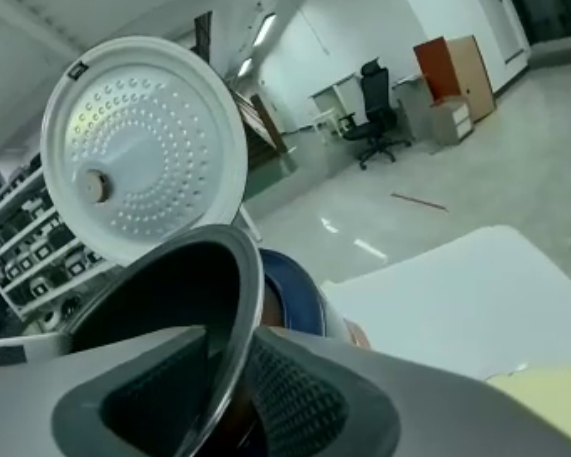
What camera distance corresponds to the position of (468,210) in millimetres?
1525

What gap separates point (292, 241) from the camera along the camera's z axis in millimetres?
2336

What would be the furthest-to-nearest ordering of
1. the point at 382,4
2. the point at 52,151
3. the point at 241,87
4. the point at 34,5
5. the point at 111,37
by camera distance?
1. the point at 241,87
2. the point at 382,4
3. the point at 111,37
4. the point at 34,5
5. the point at 52,151

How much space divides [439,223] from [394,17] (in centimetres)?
237.8

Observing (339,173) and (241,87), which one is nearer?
(339,173)

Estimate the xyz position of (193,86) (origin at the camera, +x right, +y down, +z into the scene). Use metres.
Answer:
(-0.085, -0.138, 0.209)

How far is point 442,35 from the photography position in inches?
78.43

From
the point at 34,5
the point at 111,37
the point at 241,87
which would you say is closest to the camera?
the point at 34,5

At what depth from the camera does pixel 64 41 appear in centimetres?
141.9

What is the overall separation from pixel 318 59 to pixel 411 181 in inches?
111.90

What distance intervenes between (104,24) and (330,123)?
3.173 meters

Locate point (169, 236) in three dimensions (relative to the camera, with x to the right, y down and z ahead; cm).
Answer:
(-13.2, 1.2, 27.1)

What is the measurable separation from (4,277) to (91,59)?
393.9cm

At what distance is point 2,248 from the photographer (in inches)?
76.81

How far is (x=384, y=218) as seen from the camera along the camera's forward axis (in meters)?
1.941

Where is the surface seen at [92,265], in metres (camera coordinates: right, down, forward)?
(-2.147, 0.477, 2.348)

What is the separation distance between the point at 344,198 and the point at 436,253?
7.193ft

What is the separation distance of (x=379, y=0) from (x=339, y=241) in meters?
2.732

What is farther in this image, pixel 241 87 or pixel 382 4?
pixel 241 87

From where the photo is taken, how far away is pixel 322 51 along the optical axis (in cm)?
350.1

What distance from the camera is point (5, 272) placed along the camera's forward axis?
2047mm

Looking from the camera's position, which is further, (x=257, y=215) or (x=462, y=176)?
(x=257, y=215)

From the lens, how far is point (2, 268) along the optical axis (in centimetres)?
203.4
